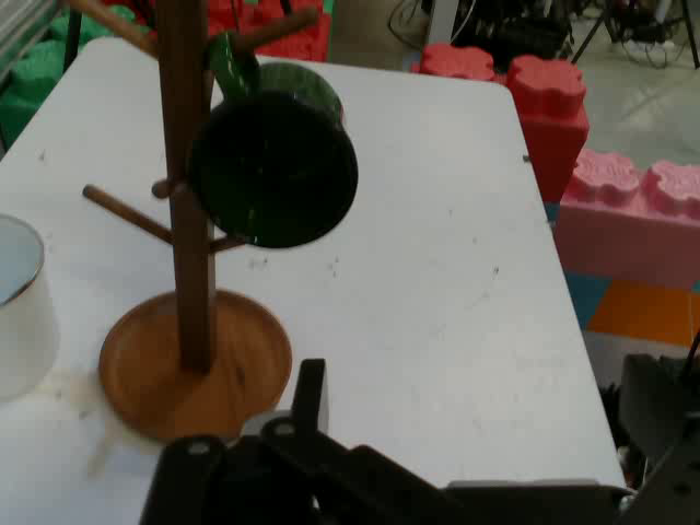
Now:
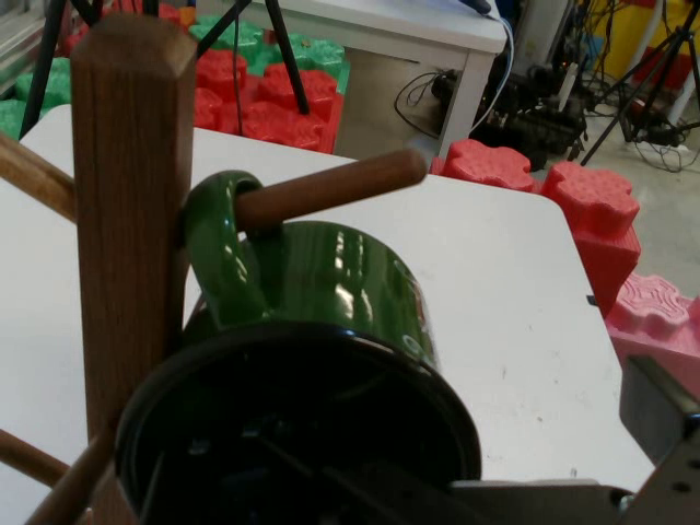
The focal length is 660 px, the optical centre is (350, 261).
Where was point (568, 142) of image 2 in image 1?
[555, 46]
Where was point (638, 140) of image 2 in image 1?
[624, 40]
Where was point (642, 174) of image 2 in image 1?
[628, 72]
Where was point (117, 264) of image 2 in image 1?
[181, 79]
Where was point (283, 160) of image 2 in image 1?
hidden
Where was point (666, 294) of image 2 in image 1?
[621, 168]
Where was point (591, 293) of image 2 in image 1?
[526, 154]
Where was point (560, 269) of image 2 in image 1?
[504, 138]
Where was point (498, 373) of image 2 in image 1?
[446, 211]
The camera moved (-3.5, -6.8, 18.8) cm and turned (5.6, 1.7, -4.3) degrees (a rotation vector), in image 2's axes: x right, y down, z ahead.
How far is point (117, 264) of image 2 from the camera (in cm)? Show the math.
Match in image 1: (181, 79)
Lens distortion: small
With the camera's turn undone = (181, 79) rotated by (-5.6, -1.7, 4.3) degrees = (176, 133)
Disparity in y = 133 - 264 = -131 px
Pixels from centre = 133 - 261 = -128 px
Depth = (focal length * move down - pixels from centre * move ahead) / disparity = (660 * (-6.8) - (-128) * 18.8) / (-131) = (-4488 - (-2406.4)) / (-131) = -2081.6 / (-131) = 15.9 cm
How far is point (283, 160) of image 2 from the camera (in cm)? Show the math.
Match in image 1: hidden, so can't triangulate
Estimated depth ~ 76.1 cm
